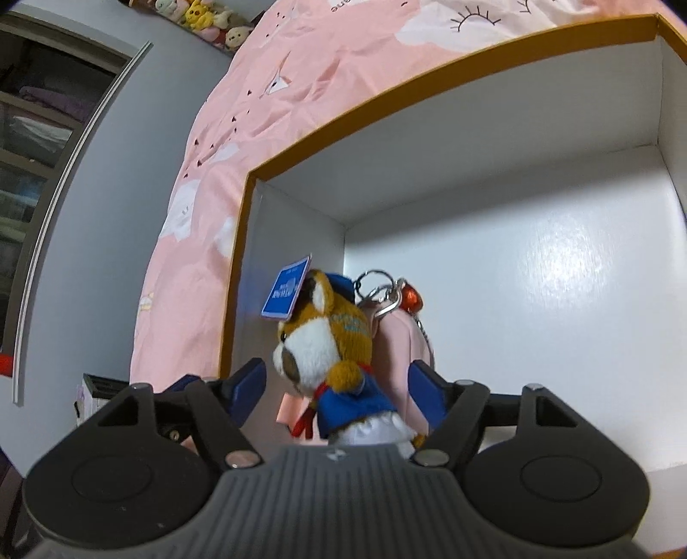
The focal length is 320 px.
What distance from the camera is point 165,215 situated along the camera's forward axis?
132.8cm

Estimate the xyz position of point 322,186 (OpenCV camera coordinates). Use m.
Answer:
(-0.012, -0.079, 0.240)

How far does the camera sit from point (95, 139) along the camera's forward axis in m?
1.048

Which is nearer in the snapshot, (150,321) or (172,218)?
(150,321)

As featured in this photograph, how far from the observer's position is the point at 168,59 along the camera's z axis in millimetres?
1303

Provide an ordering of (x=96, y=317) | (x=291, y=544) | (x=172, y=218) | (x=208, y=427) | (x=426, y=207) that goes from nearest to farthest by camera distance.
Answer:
(x=291, y=544), (x=208, y=427), (x=426, y=207), (x=172, y=218), (x=96, y=317)

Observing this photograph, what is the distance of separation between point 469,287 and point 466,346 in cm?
4.2

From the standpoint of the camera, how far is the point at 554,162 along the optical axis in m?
0.177

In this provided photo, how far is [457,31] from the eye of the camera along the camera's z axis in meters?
0.238

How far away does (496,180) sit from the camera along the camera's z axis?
0.687 ft

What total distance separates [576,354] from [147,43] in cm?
216.9

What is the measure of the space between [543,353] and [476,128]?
144 mm

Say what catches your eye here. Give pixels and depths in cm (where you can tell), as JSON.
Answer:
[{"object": "box", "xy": [450, 98], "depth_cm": 14.4}, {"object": "pink pouch", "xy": [403, 344], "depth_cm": 20.9}, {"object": "blue card tag", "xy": [287, 292]}, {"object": "plush toy", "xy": [333, 344], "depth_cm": 16.9}]

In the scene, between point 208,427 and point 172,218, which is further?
point 172,218

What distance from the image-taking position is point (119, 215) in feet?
3.774

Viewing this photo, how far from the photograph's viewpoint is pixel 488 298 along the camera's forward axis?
20.4cm

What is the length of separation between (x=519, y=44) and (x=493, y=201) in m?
0.126

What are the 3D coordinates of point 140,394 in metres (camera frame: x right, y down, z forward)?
(-0.054, 0.029, 0.072)
